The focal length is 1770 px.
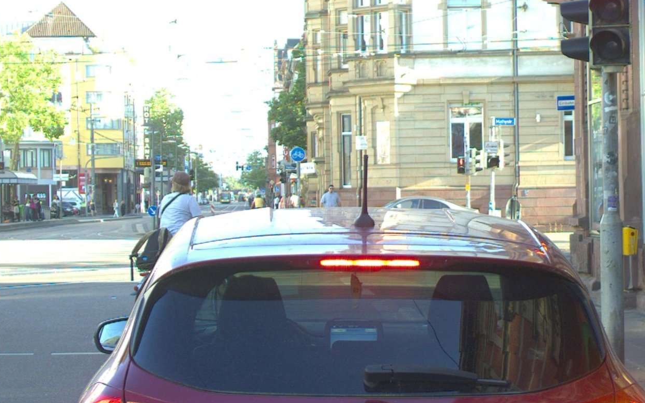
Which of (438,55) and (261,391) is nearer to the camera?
(261,391)

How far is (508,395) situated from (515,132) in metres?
58.7

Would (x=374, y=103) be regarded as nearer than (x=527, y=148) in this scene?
No

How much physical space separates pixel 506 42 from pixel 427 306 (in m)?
58.7

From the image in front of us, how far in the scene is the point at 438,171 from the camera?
62779 mm

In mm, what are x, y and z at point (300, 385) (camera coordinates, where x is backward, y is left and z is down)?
(-4300, 54, 445)

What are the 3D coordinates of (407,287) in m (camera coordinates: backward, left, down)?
(-4.55, -0.22, 0.22)

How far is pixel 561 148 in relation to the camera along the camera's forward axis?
62242 mm

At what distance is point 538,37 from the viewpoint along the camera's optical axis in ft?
204

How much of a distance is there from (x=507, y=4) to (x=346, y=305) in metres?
58.9

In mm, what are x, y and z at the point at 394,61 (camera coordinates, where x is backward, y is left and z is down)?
(-62843, -2557, -4948)

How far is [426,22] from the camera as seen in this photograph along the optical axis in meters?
62.7

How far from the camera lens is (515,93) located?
6252cm

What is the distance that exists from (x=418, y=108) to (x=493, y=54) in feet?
10.7

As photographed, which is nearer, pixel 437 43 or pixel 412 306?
pixel 412 306

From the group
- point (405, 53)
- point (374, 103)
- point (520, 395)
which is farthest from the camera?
point (374, 103)

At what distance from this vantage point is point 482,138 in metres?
62.8

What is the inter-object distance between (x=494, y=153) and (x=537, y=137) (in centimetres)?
192

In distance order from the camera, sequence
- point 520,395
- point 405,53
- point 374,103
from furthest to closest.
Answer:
1. point 374,103
2. point 405,53
3. point 520,395

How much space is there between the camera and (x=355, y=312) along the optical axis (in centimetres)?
429

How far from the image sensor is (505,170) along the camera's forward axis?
62613 mm

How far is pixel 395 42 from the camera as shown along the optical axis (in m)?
63.1

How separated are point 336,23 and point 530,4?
56.3ft
